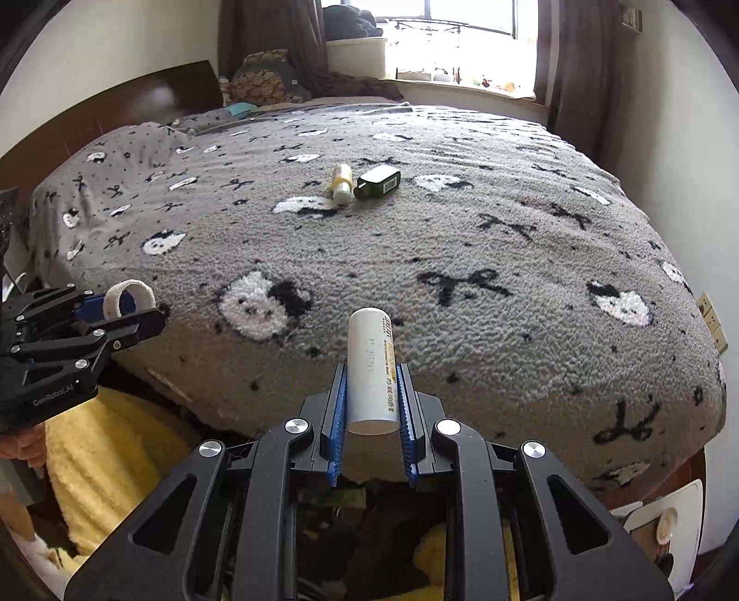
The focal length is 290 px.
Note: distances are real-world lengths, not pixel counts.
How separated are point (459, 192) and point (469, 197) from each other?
0.019 m

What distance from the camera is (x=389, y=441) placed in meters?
0.221

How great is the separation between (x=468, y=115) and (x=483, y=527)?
1.336 meters

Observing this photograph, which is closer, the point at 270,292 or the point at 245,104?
the point at 270,292

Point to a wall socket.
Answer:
(713, 323)

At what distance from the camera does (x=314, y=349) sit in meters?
0.221

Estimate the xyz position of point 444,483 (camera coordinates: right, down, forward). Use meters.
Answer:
(0.020, 0.047, 0.062)

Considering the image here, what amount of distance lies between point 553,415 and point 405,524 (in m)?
0.465

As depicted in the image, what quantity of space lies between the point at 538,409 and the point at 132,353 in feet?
1.577

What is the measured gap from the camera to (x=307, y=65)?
4.214 feet

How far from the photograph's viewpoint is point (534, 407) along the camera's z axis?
0.175 metres

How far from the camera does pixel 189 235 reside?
351 millimetres

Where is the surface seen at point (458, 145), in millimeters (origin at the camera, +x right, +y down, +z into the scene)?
(214, -375, 575)

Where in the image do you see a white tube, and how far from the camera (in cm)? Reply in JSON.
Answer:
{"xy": [373, 364], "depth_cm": 10.8}

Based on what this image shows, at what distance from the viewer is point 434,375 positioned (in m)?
0.197

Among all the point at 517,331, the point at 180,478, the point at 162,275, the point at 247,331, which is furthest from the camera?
the point at 162,275

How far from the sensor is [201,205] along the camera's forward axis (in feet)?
1.386

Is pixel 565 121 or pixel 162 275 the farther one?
pixel 565 121

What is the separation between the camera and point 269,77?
4.193 feet
